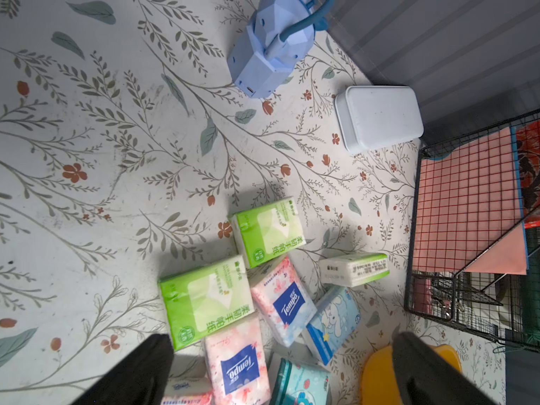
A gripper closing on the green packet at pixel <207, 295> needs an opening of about 2.8 inches.
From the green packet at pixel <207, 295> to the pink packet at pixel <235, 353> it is 2.2 inches.
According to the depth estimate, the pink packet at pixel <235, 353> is 8.2 inches from the camera.
